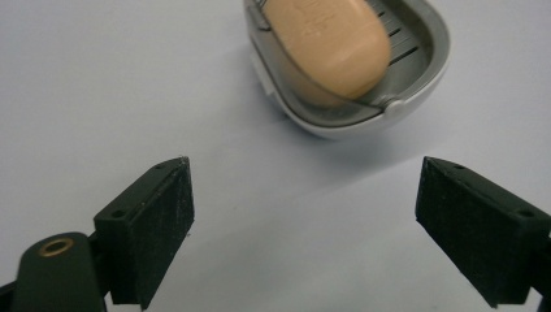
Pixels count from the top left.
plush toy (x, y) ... plush toy not visible
depth to the spot at (76, 94) ... 179 mm
soap pixel ... (329, 42)
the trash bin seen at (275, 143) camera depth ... no trash bin in view
